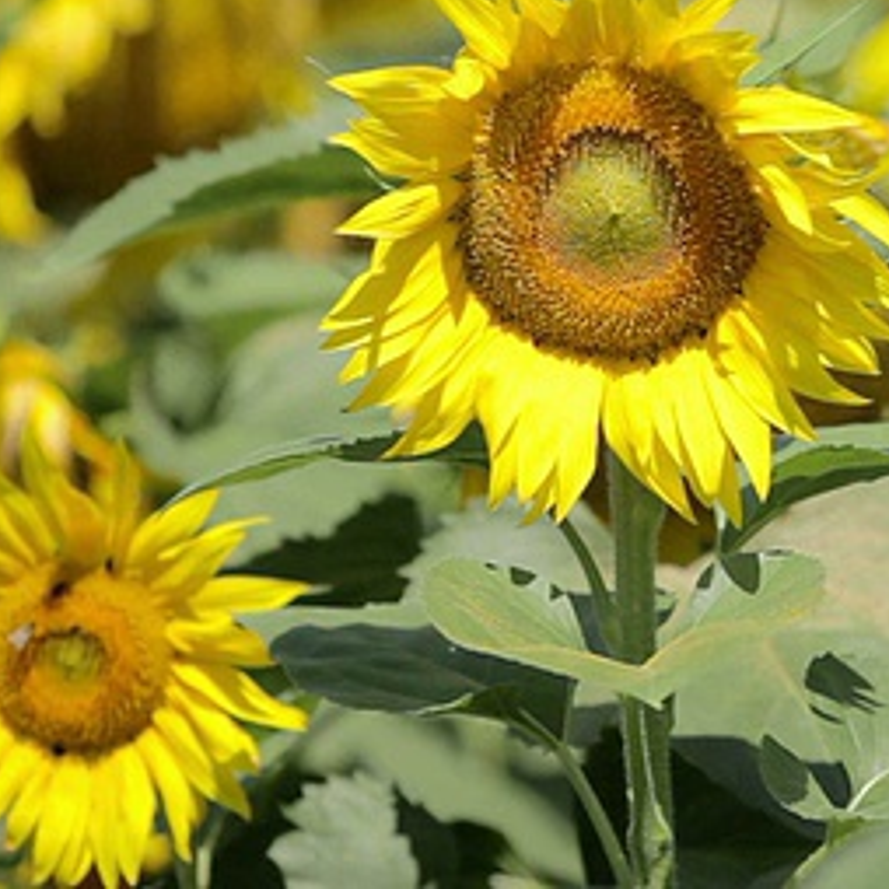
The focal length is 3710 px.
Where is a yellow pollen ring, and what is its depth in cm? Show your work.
Position in the image: (607, 215)
Edges: (495, 106), (715, 320)
Apparent size = √((715 − 495)² + (320 − 106)²) = 307 px
Real size ≈ 9.2 cm
Depth = focal length × real size / apparent size = 3710 × 9.2 / 307 = 111.2 cm
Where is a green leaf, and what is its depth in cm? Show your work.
Position in the image: (218, 187)
Edges: (43, 257), (355, 155)
Apparent size = √((355 − 43)² + (257 − 155)²) = 328 px
Real size ≈ 11.0 cm
Depth = focal length × real size / apparent size = 3710 × 11.0 / 328 = 124.4 cm
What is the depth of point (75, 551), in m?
1.25
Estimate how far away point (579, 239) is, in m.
1.11
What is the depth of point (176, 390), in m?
1.58
